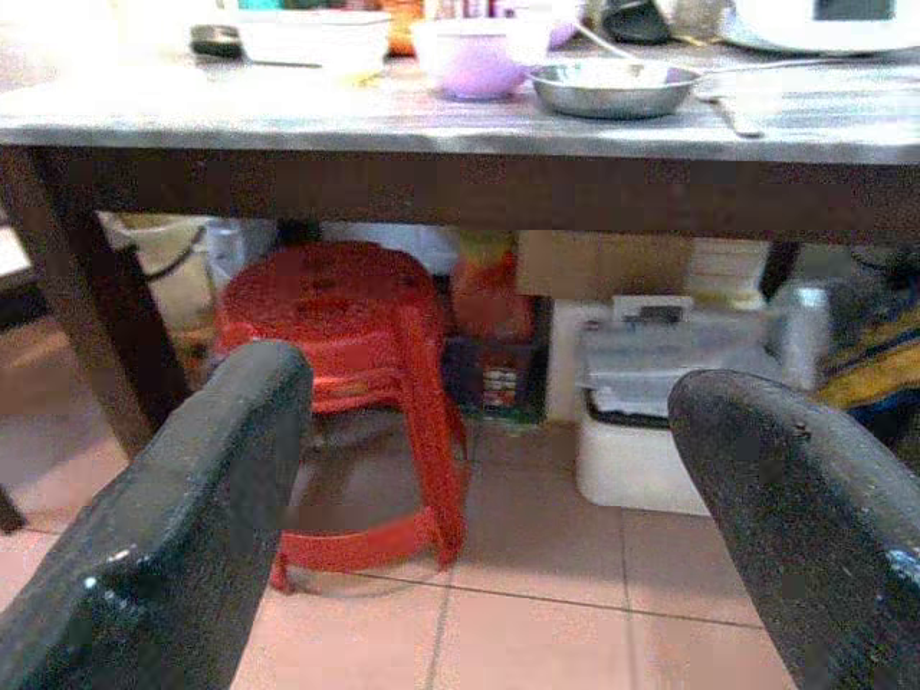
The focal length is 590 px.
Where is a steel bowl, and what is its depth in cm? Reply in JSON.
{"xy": [572, 97], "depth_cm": 47.6}
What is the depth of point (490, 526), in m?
0.98
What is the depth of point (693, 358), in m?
0.95
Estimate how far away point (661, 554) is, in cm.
93.4
